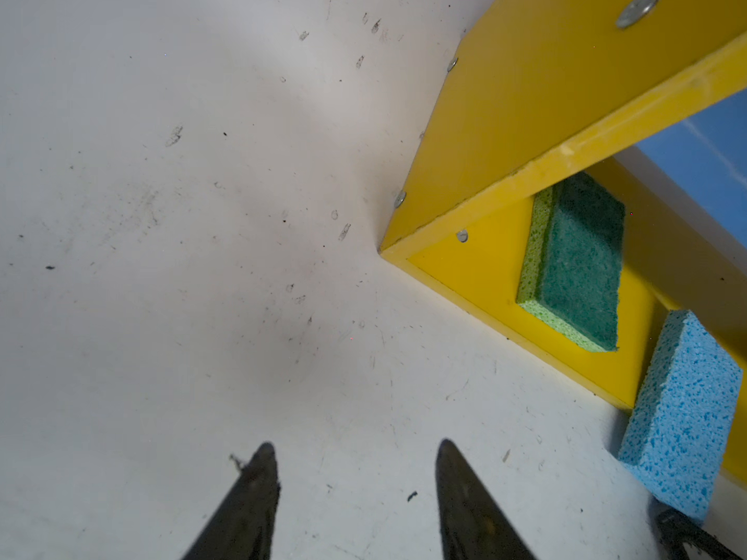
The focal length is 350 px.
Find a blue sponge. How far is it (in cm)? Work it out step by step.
Position in the image: (672, 451)
Edge pixels: (657, 498), (710, 334)
Size in the image = √((710 - 657)² + (498 - 334)²) = 172 px
Real size ≈ 12.8 cm
Depth = focal length · real size / size in the image = 350 · 12.8 / 172 = 26.0 cm
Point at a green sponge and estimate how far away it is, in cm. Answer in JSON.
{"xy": [571, 274], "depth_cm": 22.8}
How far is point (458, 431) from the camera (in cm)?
20.3
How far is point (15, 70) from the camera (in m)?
0.157
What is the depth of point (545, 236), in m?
0.234
